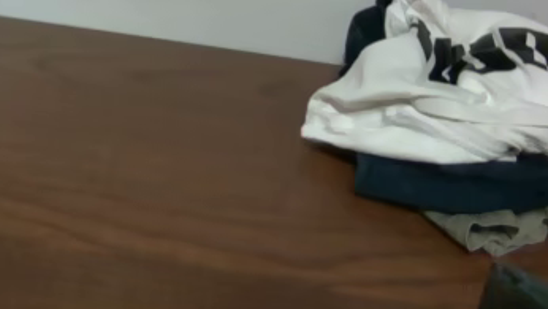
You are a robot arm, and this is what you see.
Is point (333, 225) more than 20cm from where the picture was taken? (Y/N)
Y

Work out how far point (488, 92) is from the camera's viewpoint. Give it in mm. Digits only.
436

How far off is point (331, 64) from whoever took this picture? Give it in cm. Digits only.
61.8

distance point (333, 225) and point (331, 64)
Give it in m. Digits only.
0.286

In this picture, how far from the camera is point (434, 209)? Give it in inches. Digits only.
15.5

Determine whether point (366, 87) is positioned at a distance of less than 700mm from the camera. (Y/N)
Y

